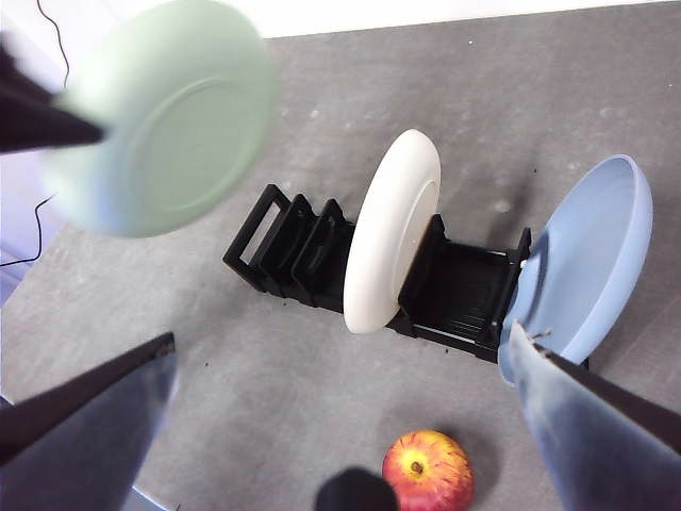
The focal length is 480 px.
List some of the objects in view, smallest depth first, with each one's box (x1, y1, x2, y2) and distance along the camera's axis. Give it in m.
- white plate: [344, 130, 441, 333]; 0.377 m
- red apple: [382, 430, 474, 511]; 0.382 m
- black dish rack: [223, 184, 531, 363]; 0.513 m

